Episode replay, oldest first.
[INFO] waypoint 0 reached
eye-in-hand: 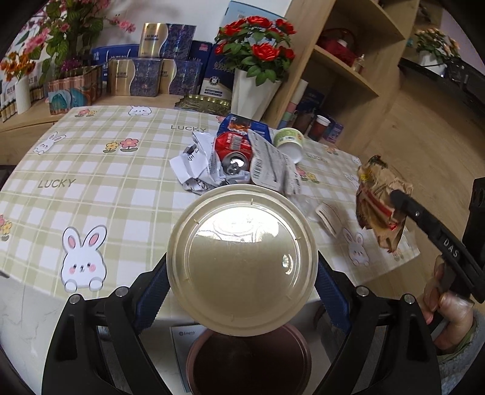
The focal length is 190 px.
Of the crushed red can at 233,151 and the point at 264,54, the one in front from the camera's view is the crushed red can at 233,151.
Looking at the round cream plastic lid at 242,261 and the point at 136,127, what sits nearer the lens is the round cream plastic lid at 242,261.
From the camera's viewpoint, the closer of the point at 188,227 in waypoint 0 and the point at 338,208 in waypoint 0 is the point at 188,227 in waypoint 0.
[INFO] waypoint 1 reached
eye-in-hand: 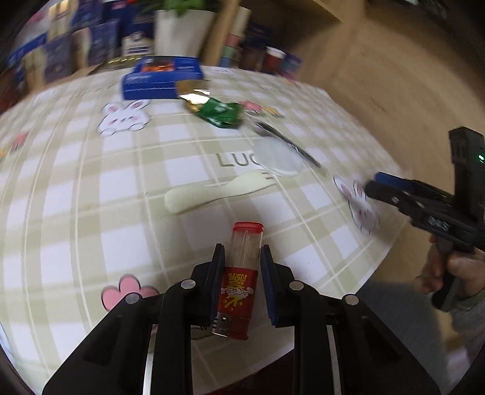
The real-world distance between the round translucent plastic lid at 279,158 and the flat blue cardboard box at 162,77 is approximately 8 inches.
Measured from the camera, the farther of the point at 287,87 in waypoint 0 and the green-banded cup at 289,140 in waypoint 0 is the point at 287,87 in waypoint 0.
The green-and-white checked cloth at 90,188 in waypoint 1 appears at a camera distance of 5 inches.
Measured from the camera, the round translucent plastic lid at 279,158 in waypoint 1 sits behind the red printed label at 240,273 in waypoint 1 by 4 inches.
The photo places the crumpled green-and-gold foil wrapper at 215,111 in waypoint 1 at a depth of 8 inches.
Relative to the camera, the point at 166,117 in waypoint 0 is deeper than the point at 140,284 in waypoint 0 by 15 inches.
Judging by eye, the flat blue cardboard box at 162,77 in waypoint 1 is 8 inches from the camera.
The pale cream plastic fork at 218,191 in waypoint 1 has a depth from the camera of 6 inches.
